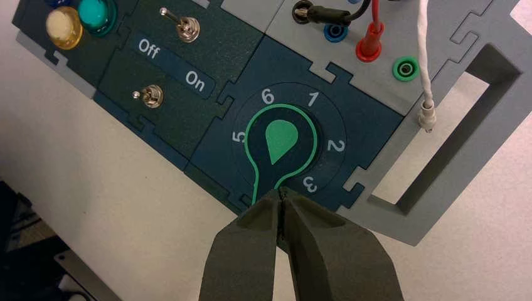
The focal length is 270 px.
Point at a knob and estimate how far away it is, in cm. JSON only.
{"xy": [279, 141], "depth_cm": 14.6}
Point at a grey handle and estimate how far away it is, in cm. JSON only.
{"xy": [467, 134], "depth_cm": 14.6}
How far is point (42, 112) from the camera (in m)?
0.340
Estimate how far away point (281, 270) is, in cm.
26.2
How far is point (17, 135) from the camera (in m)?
0.355
